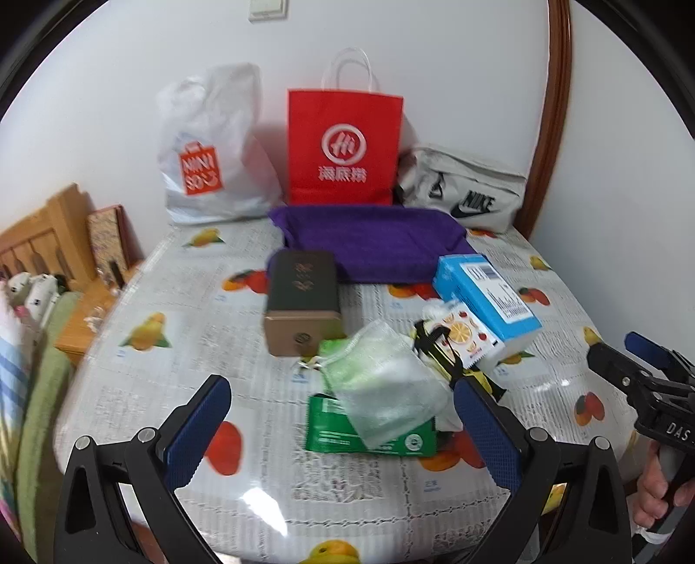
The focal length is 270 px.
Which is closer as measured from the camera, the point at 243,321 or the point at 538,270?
the point at 243,321

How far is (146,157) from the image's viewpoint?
0.503 m

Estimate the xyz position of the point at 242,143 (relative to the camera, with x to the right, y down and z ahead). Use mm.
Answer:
(-178, -279, 388)

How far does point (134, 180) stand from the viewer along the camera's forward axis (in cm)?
53.4

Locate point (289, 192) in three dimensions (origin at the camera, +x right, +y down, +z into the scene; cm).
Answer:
(-11.8, -24.1, 54.9)

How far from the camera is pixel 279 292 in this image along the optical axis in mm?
279

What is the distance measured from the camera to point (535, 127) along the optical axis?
1.709 ft

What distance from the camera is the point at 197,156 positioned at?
379 mm

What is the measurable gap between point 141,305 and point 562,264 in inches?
39.37

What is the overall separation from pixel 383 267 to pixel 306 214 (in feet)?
0.717

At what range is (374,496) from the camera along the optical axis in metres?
0.186

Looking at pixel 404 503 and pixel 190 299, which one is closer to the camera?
pixel 404 503

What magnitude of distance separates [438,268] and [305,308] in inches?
8.49

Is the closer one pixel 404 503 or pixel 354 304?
pixel 404 503

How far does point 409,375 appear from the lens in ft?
0.816

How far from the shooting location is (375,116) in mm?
431

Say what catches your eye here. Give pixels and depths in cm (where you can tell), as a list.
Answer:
- green packet (329,434): 22.4 cm
- dark tin box (301,299): 27.3 cm
- pale green mesh bag (382,382)

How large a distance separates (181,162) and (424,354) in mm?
521
